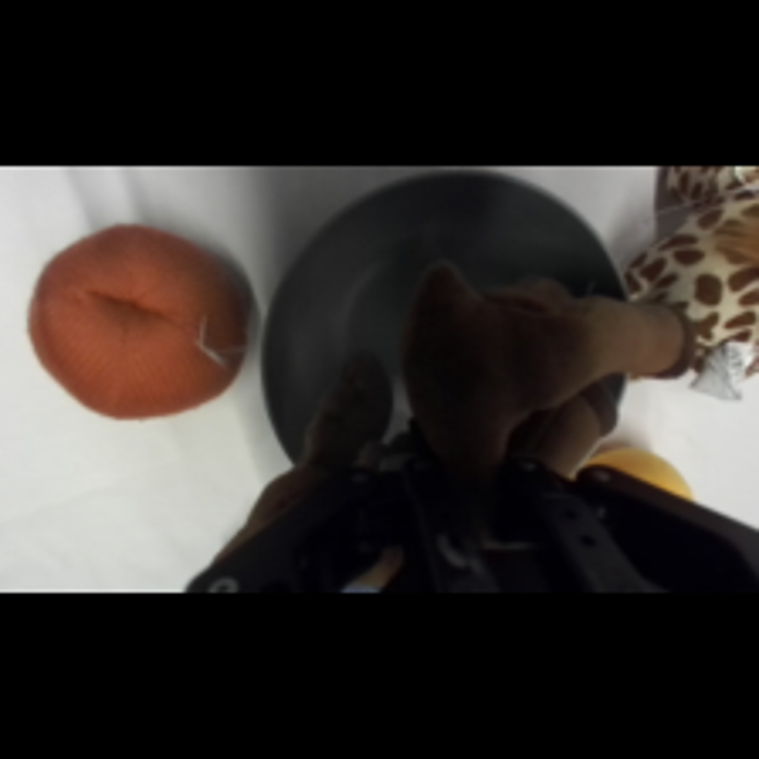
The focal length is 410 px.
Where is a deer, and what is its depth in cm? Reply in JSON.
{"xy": [509, 364], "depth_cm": 12.0}
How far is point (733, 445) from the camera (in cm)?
28.7
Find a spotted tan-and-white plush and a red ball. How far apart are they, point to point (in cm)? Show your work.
Spotted tan-and-white plush: at (709, 255), depth ≈ 18.8 cm
Red ball: at (140, 320), depth ≈ 16.6 cm
Offset in the image plane ≈ 25.0 cm
Depth offset = 18.8 - 16.6 = 2.2 cm
Distance = √(offset in the image plane² + depth offset²) = √(25.0² + 2.2²) = 25.1 cm
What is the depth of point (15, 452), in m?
0.24
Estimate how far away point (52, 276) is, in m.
0.17
